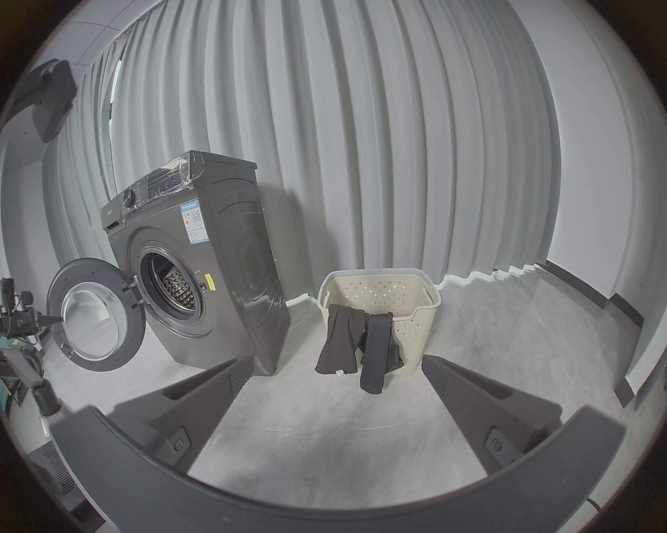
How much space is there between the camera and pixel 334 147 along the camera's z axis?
80.6cm

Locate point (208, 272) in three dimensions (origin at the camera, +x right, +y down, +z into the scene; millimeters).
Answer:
(-355, 18, 453)

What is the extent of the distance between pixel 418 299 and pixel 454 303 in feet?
1.603

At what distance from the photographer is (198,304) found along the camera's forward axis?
0.510 metres

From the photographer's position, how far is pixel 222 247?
462 millimetres

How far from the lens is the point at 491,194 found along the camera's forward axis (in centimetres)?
89.0

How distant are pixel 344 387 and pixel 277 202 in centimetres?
94.6

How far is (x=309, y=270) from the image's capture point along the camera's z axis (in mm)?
1076

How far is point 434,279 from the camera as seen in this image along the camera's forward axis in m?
1.118

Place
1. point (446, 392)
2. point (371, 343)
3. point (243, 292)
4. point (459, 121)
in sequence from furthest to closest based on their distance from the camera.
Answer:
1. point (459, 121)
2. point (243, 292)
3. point (371, 343)
4. point (446, 392)

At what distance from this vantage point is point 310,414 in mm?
518

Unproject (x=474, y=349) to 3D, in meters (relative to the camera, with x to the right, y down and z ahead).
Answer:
(0.631, 0.377, 0.636)

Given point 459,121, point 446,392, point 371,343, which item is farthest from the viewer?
point 459,121

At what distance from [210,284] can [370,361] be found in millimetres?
531

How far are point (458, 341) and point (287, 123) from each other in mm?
1334

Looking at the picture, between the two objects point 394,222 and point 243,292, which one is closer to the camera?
point 243,292

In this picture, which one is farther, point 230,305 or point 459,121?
point 459,121

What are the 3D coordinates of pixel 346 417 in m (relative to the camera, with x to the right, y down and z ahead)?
(0.045, 0.514, 0.500)

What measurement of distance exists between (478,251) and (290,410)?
4.772 ft

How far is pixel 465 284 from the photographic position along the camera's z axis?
109.7cm

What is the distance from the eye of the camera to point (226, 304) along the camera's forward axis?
0.498 metres

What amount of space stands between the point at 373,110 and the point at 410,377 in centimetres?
119.9

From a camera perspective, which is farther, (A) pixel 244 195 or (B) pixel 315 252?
(B) pixel 315 252
